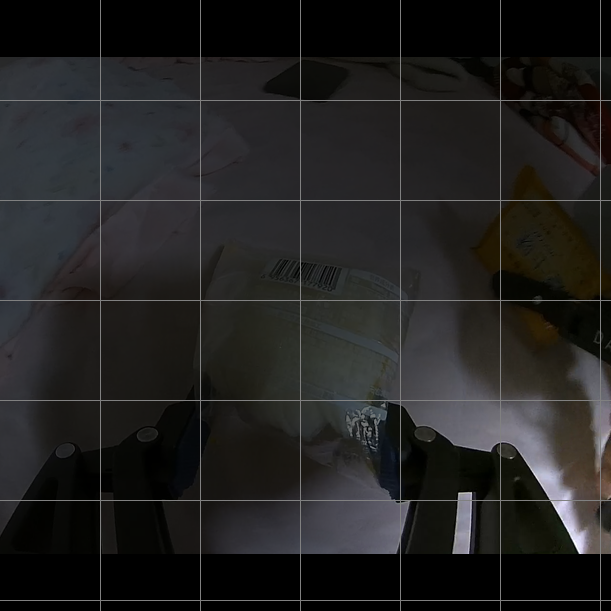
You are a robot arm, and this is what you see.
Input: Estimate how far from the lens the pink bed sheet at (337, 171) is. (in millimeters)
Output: 224
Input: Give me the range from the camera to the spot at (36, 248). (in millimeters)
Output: 121
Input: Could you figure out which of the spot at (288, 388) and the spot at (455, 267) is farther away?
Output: spot at (455, 267)
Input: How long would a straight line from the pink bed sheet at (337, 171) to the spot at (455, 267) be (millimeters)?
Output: 121
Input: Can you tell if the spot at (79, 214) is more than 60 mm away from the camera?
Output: Yes
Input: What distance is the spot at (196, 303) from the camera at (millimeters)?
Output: 155
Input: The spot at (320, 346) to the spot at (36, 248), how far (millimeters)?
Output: 179
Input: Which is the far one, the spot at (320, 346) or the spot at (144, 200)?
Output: spot at (144, 200)
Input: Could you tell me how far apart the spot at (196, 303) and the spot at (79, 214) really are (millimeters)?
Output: 100
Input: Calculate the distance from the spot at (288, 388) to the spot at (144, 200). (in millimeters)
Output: 165
